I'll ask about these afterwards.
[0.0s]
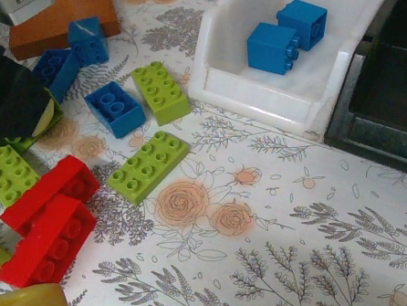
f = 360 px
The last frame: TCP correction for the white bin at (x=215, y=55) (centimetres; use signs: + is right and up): (-1.6, +2.8)
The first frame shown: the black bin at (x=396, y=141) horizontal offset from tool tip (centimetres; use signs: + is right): +11.0
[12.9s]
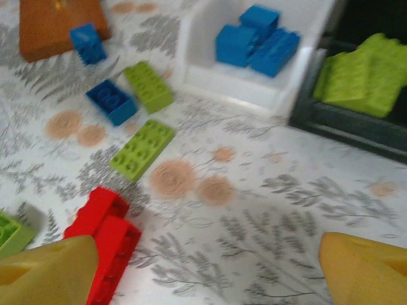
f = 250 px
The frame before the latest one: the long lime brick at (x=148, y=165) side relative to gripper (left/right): left
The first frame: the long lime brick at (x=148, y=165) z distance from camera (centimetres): 27.7
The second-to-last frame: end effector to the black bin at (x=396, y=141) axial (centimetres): 15.5
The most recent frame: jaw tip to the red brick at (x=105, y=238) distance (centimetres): 11.2
